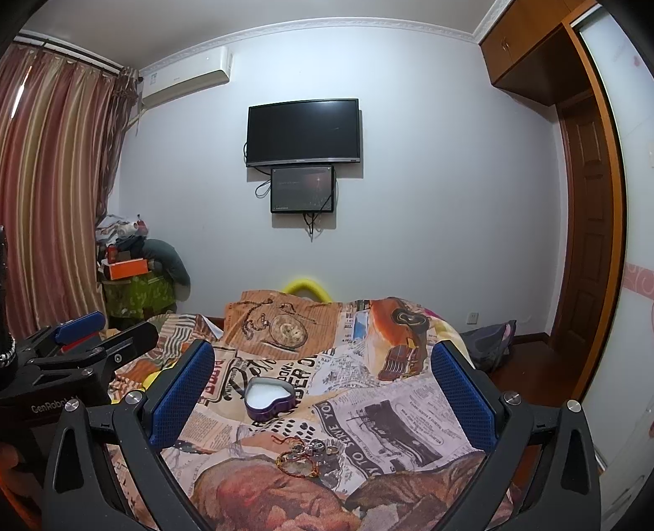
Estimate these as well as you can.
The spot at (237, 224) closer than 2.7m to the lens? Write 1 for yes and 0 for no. 1
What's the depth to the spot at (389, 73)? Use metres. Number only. 1.39
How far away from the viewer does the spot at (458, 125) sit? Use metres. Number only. 1.42
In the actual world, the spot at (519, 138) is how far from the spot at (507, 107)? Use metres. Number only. 0.26
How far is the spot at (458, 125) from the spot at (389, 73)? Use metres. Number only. 0.60
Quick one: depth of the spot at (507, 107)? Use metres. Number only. 1.33
